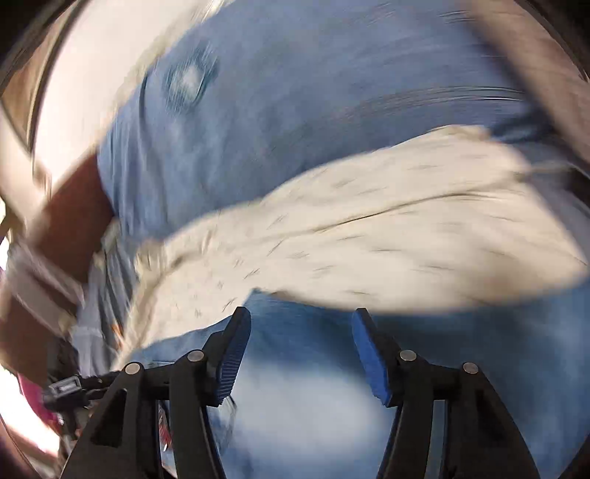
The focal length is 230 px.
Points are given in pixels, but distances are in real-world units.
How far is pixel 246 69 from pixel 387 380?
0.443 metres

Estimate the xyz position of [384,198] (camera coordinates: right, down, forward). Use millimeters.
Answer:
(98, -61, 239)

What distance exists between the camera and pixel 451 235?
0.172 m

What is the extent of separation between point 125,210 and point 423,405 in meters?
0.792

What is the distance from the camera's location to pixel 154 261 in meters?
0.523

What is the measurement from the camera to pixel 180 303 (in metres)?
0.391

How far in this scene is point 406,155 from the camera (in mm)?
247

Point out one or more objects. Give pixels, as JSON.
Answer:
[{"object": "pants", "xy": [302, 387]}]

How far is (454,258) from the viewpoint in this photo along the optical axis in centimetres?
15.9

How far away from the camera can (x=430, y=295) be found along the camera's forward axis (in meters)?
0.156

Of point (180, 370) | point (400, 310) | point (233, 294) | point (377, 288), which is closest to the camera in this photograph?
point (180, 370)

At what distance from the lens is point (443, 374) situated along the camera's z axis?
6.3 cm

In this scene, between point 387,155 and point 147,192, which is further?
point 147,192

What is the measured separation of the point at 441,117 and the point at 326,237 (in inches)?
10.18

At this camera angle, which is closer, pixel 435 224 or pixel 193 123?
pixel 435 224

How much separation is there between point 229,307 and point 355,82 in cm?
37.9

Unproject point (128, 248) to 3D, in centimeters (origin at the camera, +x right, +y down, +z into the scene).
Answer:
(-54.4, -1.3, 58.3)

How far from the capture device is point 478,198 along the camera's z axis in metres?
0.174
